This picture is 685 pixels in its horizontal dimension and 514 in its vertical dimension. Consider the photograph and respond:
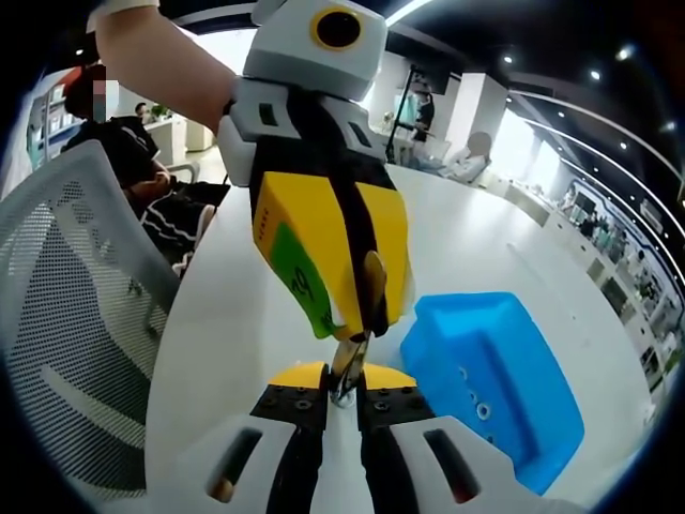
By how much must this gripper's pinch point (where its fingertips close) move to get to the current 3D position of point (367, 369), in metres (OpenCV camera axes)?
(0.007, -0.011, -0.027)

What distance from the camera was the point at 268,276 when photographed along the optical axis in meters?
0.203

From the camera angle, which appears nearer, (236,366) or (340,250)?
(340,250)

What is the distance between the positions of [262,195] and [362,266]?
36mm

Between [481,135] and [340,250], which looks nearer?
[340,250]

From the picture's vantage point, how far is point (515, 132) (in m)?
3.058

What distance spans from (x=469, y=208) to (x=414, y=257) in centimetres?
39.9

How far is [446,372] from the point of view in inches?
4.42

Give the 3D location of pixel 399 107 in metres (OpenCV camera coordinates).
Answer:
(0.448, -1.247, 1.468)

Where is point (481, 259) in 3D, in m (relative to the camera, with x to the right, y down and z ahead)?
(0.225, -0.006, 0.323)

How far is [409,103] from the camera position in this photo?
1.441 m

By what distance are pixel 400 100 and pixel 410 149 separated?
626 mm

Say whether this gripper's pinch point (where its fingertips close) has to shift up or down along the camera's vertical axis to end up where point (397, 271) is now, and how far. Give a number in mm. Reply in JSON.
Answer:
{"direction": "up", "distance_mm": 59}

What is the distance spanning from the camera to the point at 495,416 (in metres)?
0.118

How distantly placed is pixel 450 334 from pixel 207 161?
357.8 cm

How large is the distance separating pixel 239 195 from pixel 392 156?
6.914ft

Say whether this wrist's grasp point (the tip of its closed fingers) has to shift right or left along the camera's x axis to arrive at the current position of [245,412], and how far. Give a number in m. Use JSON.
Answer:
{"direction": "left", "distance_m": 0.064}

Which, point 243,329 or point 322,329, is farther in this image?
point 243,329

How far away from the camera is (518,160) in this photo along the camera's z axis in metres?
3.393

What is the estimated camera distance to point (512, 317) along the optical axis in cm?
16.5

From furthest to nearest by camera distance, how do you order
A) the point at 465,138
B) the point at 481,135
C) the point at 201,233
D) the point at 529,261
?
the point at 465,138 > the point at 481,135 > the point at 201,233 > the point at 529,261

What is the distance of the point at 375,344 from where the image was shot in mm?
169

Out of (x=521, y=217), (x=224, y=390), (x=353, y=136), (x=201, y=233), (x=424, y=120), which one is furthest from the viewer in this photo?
(x=424, y=120)

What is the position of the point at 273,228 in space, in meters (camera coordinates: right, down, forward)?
(-0.021, -0.010, 0.064)

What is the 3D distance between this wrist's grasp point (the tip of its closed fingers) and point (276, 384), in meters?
0.054

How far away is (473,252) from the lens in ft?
1.101

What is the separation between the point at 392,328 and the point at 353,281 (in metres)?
0.139
